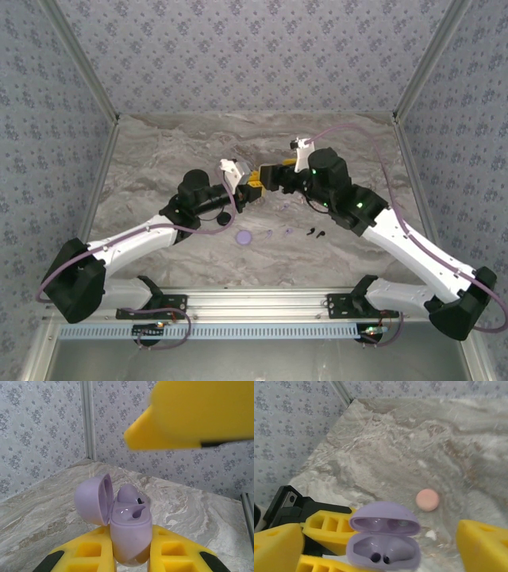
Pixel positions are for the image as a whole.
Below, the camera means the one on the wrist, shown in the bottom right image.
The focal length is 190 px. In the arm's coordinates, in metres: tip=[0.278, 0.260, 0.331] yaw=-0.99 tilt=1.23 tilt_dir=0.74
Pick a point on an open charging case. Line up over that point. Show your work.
Open charging case: at (383, 548)
Spot straight below the gripper: (404, 552)
Error right in the picture ≈ -0.012 m
Error up in the picture ≈ 0.003 m
Picture right, in the arm's axes = (cos(yaw), sin(yaw)) = (cos(-0.99), sin(-0.99)) = (0.549, -0.836)
Picture up, in the arm's axes = (-sin(yaw), cos(yaw)) = (0.836, 0.549)
Move = error right · picture right + error up · picture up = -0.012 · (0.549, -0.836) + 0.003 · (0.836, 0.549) = (-0.004, 0.012) m
Goal = tip + move = (0.278, 0.260) + (-0.004, 0.012) = (0.274, 0.272) m
Distance to move = √((-0.004)² + 0.012²) = 0.013 m
Lined up to begin with (within 0.02 m)? 0.013 < 0.02, so yes
